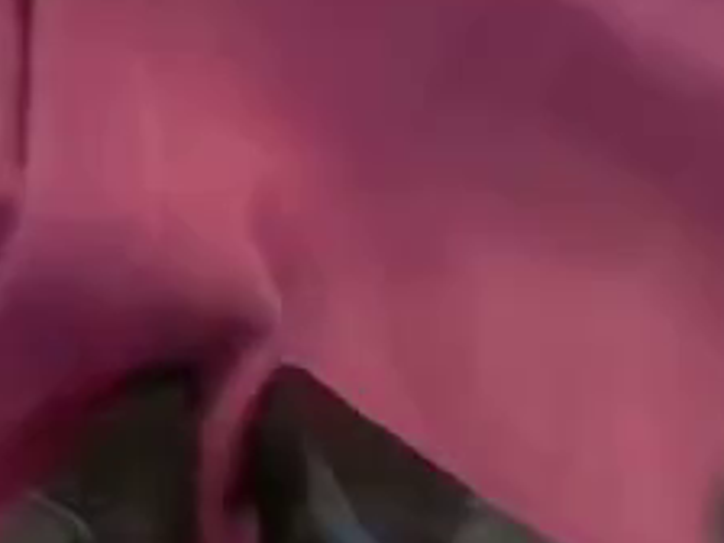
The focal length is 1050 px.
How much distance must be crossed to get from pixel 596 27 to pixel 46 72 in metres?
0.062

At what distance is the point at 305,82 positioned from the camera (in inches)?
4.39

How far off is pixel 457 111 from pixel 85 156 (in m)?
0.045

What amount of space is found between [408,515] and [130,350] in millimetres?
35

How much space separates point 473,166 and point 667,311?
3.1cm

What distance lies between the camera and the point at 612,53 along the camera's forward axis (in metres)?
0.125

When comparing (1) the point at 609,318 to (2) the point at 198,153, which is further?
(1) the point at 609,318

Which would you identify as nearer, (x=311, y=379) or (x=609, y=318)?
(x=311, y=379)

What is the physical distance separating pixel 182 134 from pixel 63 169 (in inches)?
0.52

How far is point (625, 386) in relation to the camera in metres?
0.134

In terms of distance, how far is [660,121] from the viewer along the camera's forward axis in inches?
5.08

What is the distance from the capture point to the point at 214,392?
9.8 centimetres

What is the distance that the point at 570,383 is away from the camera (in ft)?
0.427

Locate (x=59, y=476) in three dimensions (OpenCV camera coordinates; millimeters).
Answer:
(-22, 15, 75)

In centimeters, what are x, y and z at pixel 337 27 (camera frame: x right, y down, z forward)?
(-0.3, -2.6, 11.2)

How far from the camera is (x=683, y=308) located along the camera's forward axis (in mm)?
136

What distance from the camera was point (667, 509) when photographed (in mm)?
137

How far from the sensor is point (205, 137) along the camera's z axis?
0.337ft

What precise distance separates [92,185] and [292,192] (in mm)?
24

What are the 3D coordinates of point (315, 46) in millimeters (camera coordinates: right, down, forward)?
(-5, -24, 112)
